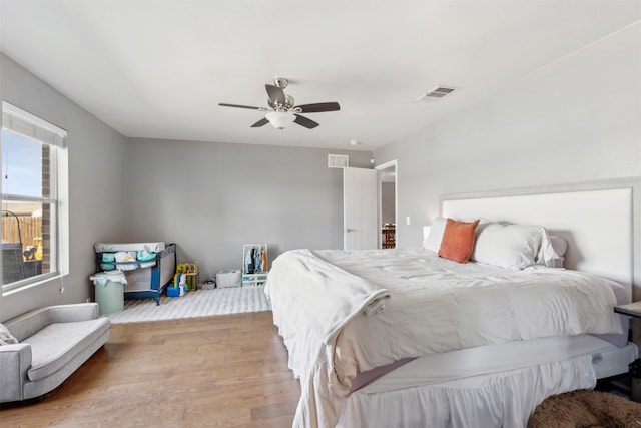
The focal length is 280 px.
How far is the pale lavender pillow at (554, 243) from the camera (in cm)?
216.4
